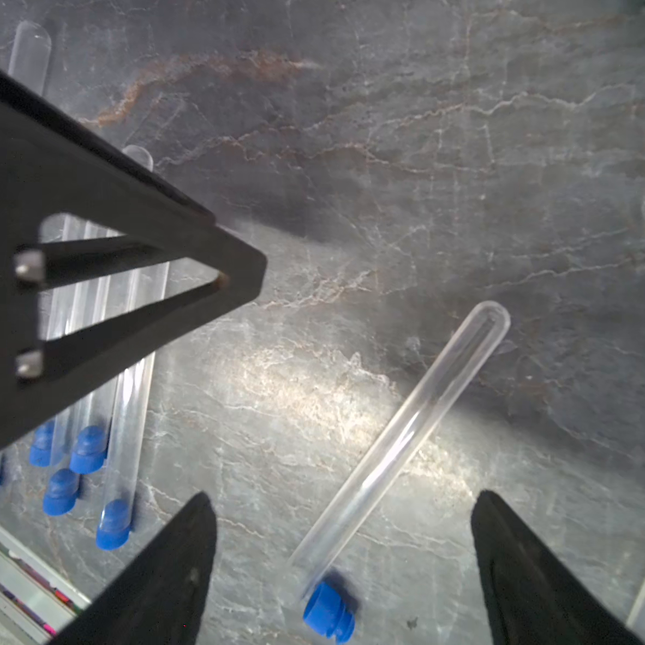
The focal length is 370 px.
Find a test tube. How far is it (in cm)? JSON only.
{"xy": [475, 341], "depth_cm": 13.9}
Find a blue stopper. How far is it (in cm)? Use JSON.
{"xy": [329, 619], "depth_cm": 15.7}
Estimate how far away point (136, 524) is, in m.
0.204
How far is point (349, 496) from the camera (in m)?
0.161
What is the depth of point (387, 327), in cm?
14.9
